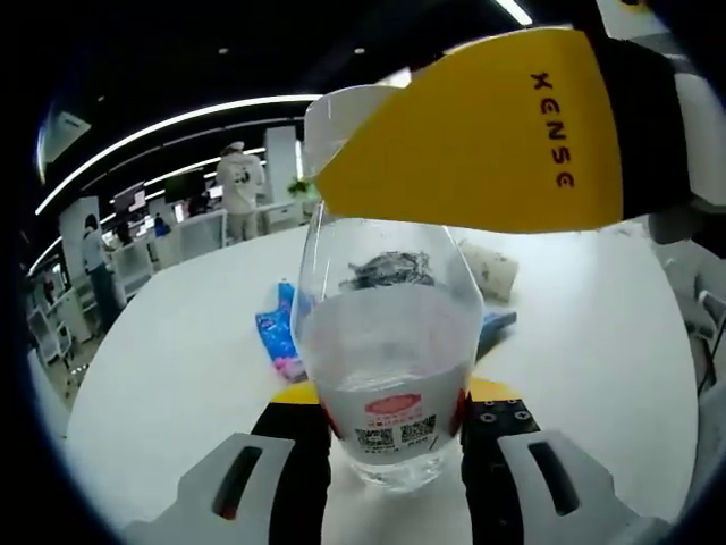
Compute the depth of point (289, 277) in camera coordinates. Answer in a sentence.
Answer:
In camera coordinates, point (289, 277) has a depth of 42.2cm.
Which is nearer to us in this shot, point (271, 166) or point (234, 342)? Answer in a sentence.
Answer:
Of the two, point (271, 166) and point (234, 342), the one nearest the camera is point (234, 342).
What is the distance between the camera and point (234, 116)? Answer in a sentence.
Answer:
From the lens, point (234, 116) is about 317.3cm away.
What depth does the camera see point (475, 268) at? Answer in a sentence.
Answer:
The distance between the lens and point (475, 268) is 28.4cm.
